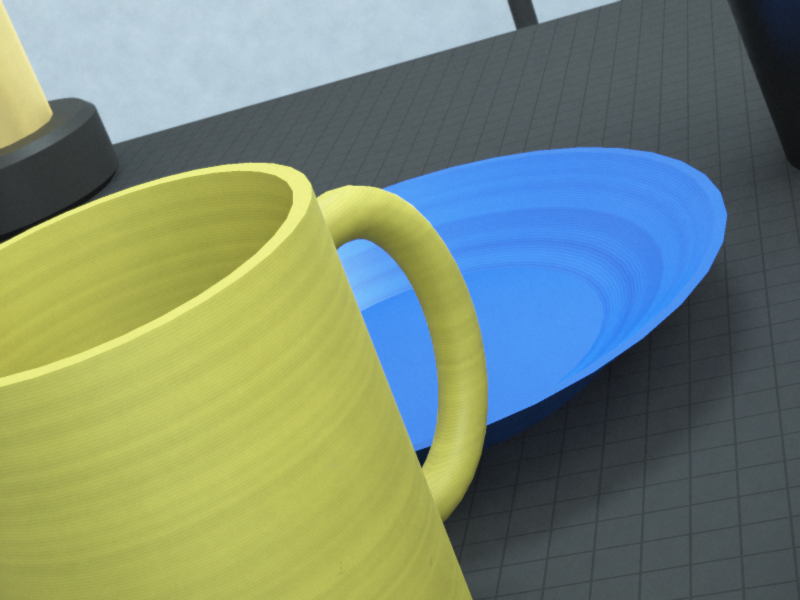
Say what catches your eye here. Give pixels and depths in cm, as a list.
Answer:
- mug (226,399): 20.3 cm

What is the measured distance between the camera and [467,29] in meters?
3.657

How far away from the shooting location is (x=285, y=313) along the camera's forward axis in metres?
0.208

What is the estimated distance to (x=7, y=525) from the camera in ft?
0.682

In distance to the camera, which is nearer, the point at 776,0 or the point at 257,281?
the point at 257,281

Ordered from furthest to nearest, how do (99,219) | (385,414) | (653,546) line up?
(653,546)
(99,219)
(385,414)

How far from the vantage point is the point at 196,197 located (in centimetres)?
25.6

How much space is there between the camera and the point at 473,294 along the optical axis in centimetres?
41.4

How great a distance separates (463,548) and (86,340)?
0.095 meters

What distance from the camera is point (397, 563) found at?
0.228 m

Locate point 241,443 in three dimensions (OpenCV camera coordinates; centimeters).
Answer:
(-2.2, 2.0, 20.5)

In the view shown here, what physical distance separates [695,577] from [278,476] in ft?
0.337

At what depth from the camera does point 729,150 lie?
0.456 metres

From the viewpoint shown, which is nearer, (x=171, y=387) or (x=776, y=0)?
(x=171, y=387)

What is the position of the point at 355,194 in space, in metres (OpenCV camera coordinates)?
(-0.008, -0.019, 0.263)

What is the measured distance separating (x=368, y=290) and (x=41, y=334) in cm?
18.4

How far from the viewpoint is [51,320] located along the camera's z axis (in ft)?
0.854
